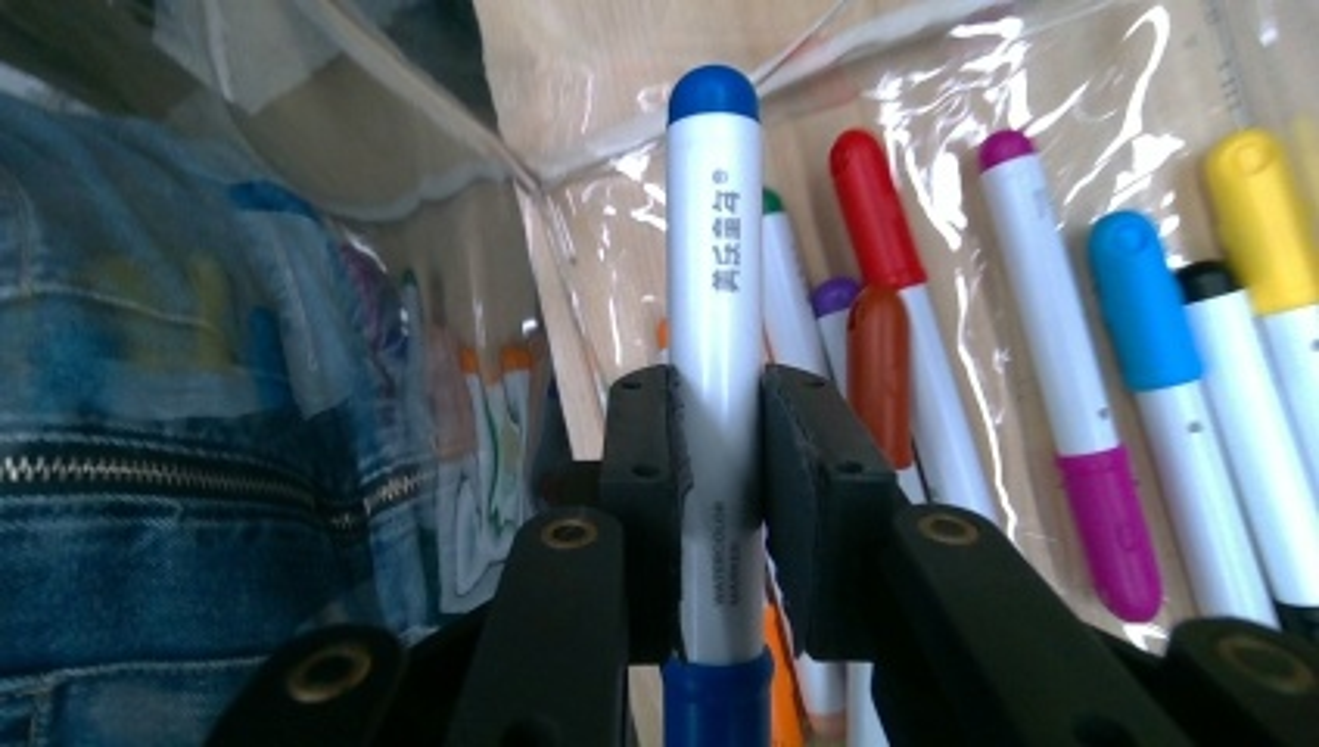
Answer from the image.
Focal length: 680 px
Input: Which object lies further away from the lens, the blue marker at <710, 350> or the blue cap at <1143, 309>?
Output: The blue cap
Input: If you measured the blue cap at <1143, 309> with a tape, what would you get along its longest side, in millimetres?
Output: 48mm
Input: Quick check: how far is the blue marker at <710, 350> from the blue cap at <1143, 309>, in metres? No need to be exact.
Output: 0.14m
